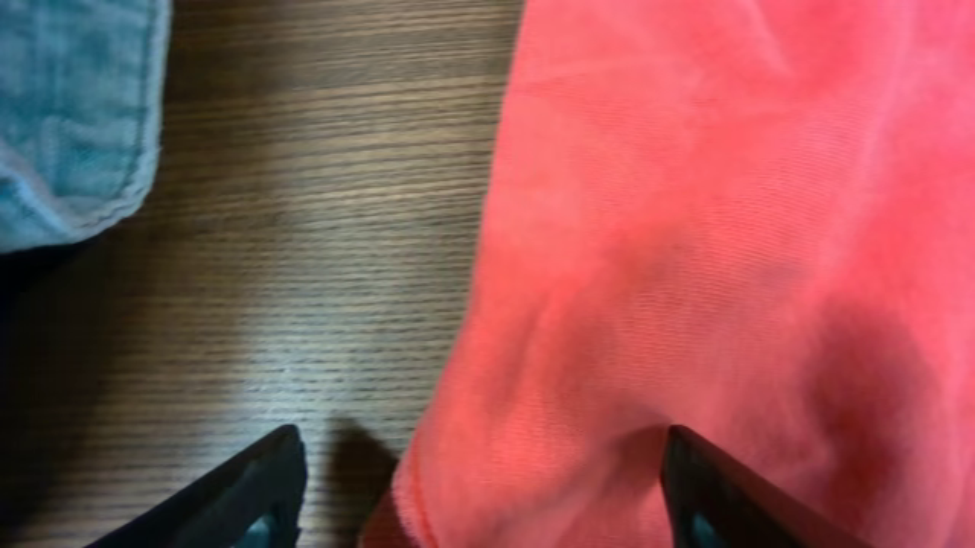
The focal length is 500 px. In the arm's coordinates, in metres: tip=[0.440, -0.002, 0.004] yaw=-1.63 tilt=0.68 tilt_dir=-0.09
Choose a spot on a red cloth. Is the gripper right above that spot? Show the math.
Red cloth: at (725, 273)
Where the gripper would land: (482, 447)
Error right in the image ~ 0.053 m
Error up in the image ~ 0.037 m
Image right, in the arm's axes = (cos(yaw), sin(yaw)) = (cos(-1.63), sin(-1.63)) = (-0.059, -0.998)
Image up, in the arm's axes = (-sin(yaw), cos(yaw)) = (0.998, -0.059)
Move = error right * image right + error up * image up = 0.053 * (-0.059, -0.998) + 0.037 * (0.998, -0.059) = (0.034, -0.055) m
Target = tip + move = (0.440, -0.002) + (0.034, -0.055) = (0.474, -0.057) m
Length of the move = sqrt(0.034**2 + (-0.055)**2) = 0.065 m
Lined up (within 0.02 m)? 0.065 >= 0.02, so no
